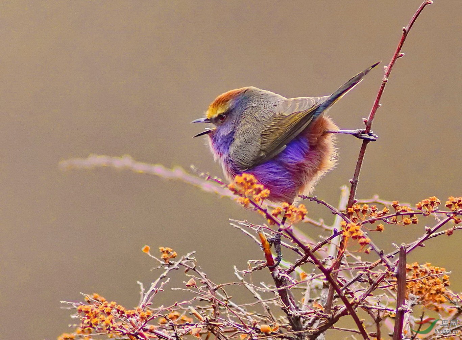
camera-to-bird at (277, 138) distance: 0.26 m
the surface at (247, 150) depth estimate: 0.26 m
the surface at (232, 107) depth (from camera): 0.27 m
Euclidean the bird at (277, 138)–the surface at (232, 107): 0.03 m
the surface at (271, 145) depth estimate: 0.26 m
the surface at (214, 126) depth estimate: 0.28 m
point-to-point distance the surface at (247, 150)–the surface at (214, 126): 0.03 m
